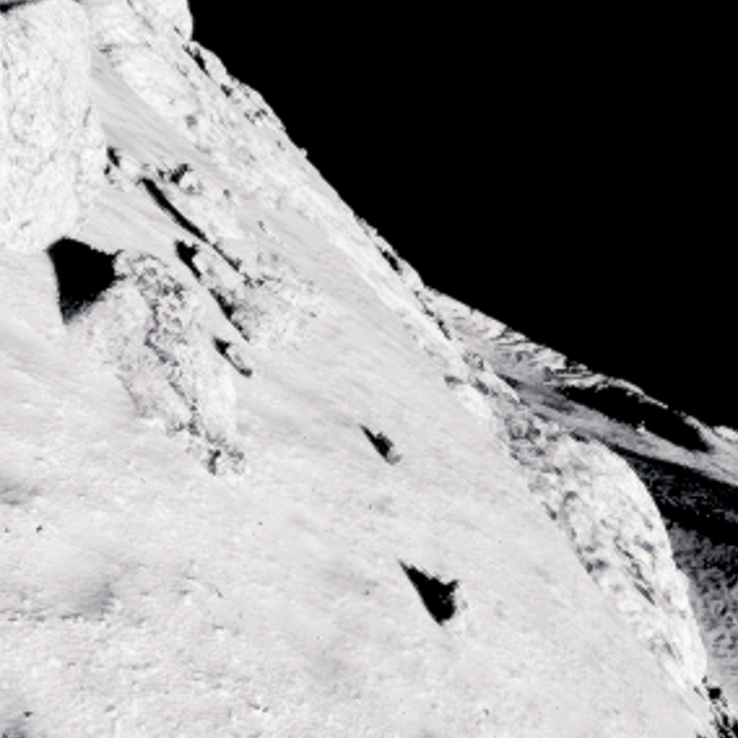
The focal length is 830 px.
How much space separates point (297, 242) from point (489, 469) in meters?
7.24

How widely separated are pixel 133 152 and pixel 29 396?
9.61 metres

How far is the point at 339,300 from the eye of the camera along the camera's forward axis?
1896 cm

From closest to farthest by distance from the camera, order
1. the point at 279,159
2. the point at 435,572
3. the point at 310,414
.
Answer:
the point at 435,572 → the point at 310,414 → the point at 279,159

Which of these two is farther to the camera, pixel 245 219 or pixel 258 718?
pixel 245 219

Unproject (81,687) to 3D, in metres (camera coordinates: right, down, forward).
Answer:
(-1.78, 2.00, 5.03)

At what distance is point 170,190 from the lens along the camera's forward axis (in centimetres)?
1443

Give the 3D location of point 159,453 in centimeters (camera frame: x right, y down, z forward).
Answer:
(-199, 86, 806)

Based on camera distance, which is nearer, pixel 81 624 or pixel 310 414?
pixel 81 624

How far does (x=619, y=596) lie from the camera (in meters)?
16.8

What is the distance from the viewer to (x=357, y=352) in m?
16.6

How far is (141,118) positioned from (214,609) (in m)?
14.1

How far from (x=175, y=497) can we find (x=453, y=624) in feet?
12.0

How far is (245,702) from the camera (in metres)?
5.89

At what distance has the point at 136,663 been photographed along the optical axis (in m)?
5.51

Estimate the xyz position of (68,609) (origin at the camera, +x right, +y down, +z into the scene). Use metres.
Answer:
(-2.02, 1.65, 5.55)

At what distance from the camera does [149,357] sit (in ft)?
29.0

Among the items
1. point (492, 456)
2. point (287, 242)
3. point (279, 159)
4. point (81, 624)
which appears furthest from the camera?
point (279, 159)

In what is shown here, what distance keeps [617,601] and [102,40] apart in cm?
1703

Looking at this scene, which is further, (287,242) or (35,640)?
(287,242)

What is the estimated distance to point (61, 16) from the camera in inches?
400

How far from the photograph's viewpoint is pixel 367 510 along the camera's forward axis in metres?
10.6

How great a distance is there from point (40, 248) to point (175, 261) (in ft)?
10.7
